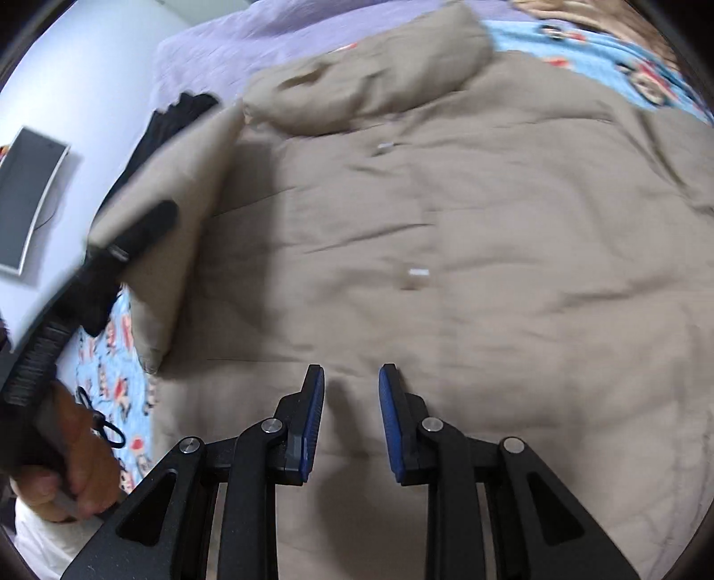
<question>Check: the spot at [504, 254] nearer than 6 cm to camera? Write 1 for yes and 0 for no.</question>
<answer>0</answer>
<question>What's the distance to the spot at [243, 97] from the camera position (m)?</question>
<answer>0.205 m.</answer>
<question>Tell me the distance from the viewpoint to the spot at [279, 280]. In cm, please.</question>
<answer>17.0 cm.</answer>
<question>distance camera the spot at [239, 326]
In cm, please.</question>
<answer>17.3 cm.</answer>
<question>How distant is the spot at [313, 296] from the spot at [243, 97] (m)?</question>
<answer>0.227 m.</answer>
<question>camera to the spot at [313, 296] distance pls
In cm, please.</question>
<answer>15.9 cm.</answer>
